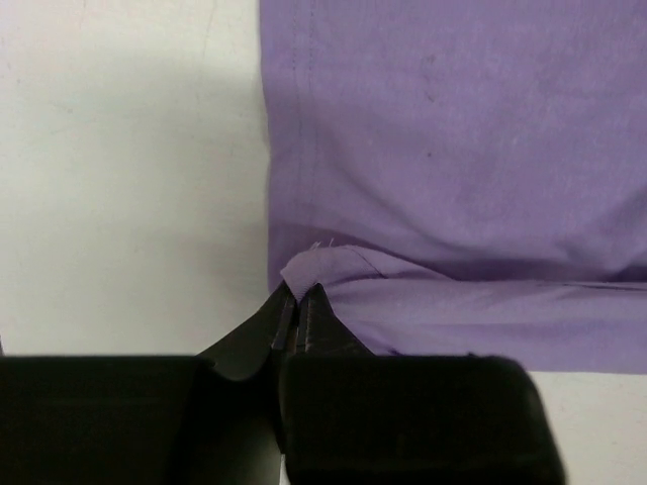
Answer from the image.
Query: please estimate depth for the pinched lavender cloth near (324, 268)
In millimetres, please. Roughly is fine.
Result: 175 millimetres.
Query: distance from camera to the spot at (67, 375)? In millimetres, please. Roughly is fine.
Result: 33 millimetres.
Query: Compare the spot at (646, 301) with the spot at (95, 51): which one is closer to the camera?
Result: The spot at (95, 51).
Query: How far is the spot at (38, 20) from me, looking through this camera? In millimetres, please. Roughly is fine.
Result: 148 millimetres.
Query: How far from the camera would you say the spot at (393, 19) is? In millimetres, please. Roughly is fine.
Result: 146 millimetres.
